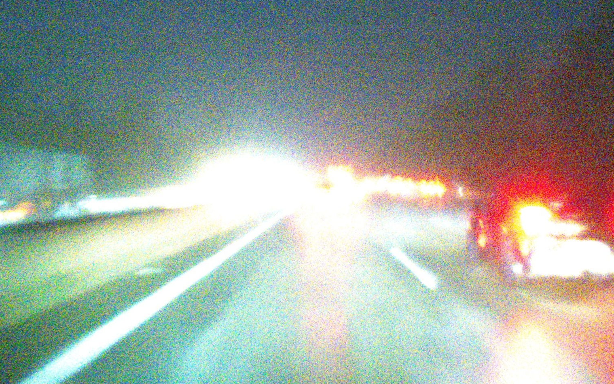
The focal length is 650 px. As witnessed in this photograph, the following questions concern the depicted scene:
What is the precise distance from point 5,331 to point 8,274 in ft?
2.56

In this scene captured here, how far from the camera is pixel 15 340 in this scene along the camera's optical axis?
267 inches

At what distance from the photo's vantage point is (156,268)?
1214cm

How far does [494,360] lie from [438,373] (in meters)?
0.74

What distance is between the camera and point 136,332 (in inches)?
276

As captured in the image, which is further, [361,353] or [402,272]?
[402,272]

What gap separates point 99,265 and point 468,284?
586 cm

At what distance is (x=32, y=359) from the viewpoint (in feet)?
19.3

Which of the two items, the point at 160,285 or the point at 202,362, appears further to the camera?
the point at 160,285

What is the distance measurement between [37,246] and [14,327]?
4.65 ft

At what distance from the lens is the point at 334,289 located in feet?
32.3

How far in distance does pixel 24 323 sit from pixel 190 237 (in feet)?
31.2

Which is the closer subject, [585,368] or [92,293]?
[585,368]

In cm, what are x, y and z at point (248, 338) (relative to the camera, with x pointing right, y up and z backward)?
(-59, -142, -666)

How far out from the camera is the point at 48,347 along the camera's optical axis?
6366mm

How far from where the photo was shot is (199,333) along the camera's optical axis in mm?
6937

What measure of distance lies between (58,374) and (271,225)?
66.2 ft

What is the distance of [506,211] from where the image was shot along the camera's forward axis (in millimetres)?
10592

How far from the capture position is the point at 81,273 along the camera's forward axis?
9.56m

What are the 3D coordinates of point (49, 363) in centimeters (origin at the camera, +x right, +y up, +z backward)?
(-219, -139, -570)

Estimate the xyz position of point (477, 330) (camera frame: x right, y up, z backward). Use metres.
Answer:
(1.91, -1.48, -7.25)

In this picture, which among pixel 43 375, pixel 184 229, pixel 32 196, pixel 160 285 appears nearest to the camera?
pixel 43 375

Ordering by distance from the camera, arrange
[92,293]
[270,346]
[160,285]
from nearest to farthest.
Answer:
1. [270,346]
2. [92,293]
3. [160,285]
